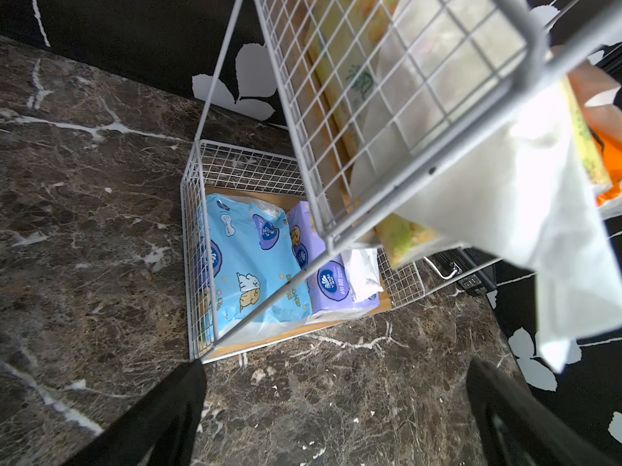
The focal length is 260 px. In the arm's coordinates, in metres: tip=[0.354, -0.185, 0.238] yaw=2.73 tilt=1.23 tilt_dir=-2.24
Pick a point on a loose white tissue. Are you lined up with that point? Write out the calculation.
Loose white tissue: at (560, 225)
Where the gripper would land, going straight down: (197, 419)
Gap right in the picture ≈ 0.007 m
Gap up in the picture ≈ 0.017 m
Picture right, in the arm's axes = (cos(yaw), sin(yaw)) = (cos(2.73), sin(2.73)) = (-0.916, 0.400)
Picture up, in the arm's axes = (-sin(yaw), cos(yaw)) = (-0.400, -0.916)
Move = gap right × picture right + gap up × picture up = 0.007 × (-0.916, 0.400) + 0.017 × (-0.400, -0.916) = (-0.013, -0.013) m
New position = tip + move = (0.354, -0.185) + (-0.013, -0.013) = (0.341, -0.198) m
Distance to move = √((-0.013)² + (-0.013)²) = 0.018 m
Lined up (within 0.02 m)? 0.018 < 0.02, so yes
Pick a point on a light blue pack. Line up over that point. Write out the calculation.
Light blue pack: at (250, 257)
Where the gripper would land, going straight down: (197, 419)
Gap right in the picture ≈ -0.005 m (measured in the arm's xy plane; from this camera angle, the point appears right of the landing spot)
Gap up in the picture ≈ 0.123 m
Picture right, in the arm's axes = (cos(yaw), sin(yaw)) = (cos(2.73), sin(2.73)) = (-0.916, 0.400)
Picture up, in the arm's axes = (-sin(yaw), cos(yaw)) = (-0.400, -0.916)
Move = gap right × picture right + gap up × picture up = -0.005 × (-0.916, 0.400) + 0.123 × (-0.400, -0.916) = (-0.045, -0.115) m
New position = tip + move = (0.354, -0.185) + (-0.045, -0.115) = (0.309, -0.300) m
Distance to move = √((-0.045)² + (-0.115)²) = 0.123 m
Already lined up (within 0.02 m)? 0.123 ≥ 0.02, so no
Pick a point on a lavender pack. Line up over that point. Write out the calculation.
Lavender pack: at (326, 279)
Where the gripper would land, going straight down: (197, 419)
Gap right in the picture ≈ 0.080 m
Gap up in the picture ≈ 0.122 m
Picture right, in the arm's axes = (cos(yaw), sin(yaw)) = (cos(2.73), sin(2.73)) = (-0.916, 0.400)
Picture up, in the arm's axes = (-sin(yaw), cos(yaw)) = (-0.400, -0.916)
Move = gap right × picture right + gap up × picture up = 0.080 × (-0.916, 0.400) + 0.122 × (-0.400, -0.916) = (-0.122, -0.080) m
New position = tip + move = (0.354, -0.185) + (-0.122, -0.080) = (0.232, -0.265) m
Distance to move = √((-0.122)² + (-0.080)²) = 0.146 m
Already lined up (within 0.02 m)? 0.146 ≥ 0.02, so no
